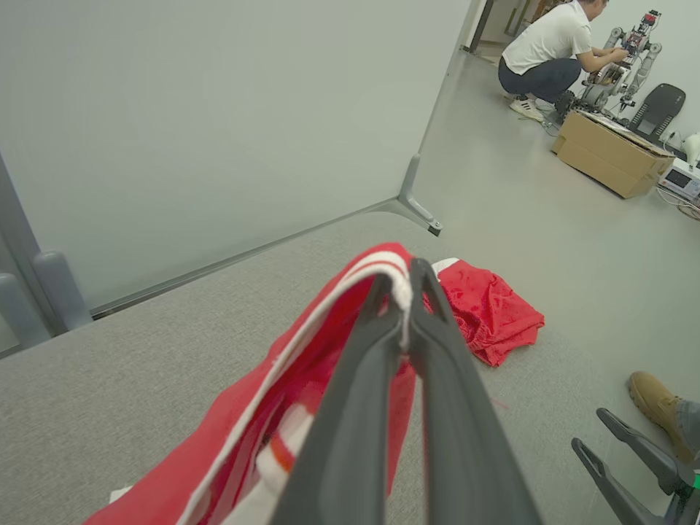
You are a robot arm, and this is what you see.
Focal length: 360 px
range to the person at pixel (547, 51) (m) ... 2.61
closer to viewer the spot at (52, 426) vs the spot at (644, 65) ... spot at (52, 426)
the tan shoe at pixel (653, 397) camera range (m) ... 0.81
